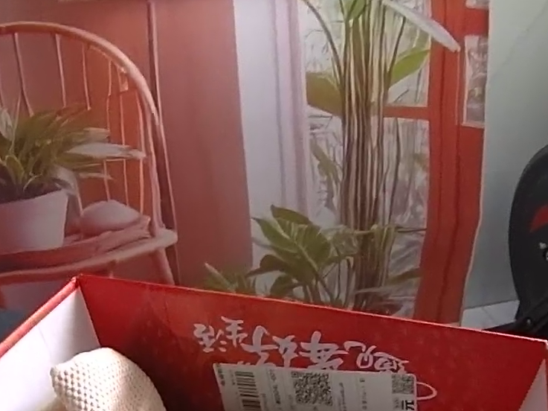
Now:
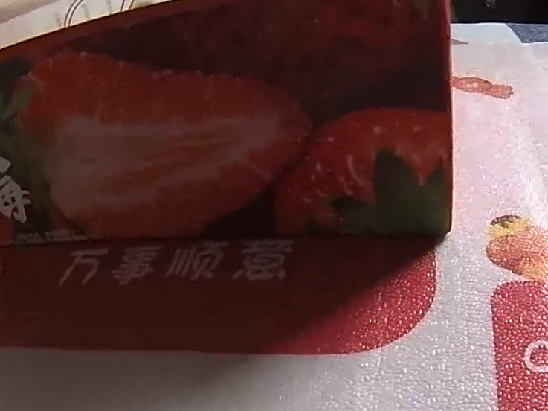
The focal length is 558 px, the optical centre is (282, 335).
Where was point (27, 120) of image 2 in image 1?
out of view
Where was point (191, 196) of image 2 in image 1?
out of view
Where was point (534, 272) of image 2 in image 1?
out of view
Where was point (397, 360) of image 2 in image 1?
out of view
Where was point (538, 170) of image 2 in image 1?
out of view
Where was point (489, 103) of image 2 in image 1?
out of view
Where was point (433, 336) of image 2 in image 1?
out of view
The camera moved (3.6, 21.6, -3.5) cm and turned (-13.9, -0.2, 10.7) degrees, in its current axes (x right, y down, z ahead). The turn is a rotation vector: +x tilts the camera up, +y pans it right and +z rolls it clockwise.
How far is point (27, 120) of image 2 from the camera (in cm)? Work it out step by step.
In image 1: out of view, so can't triangulate
Depth ≈ 24.9 cm
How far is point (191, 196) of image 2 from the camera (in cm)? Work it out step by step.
In image 1: out of view, so can't triangulate
Depth ≈ 27.2 cm
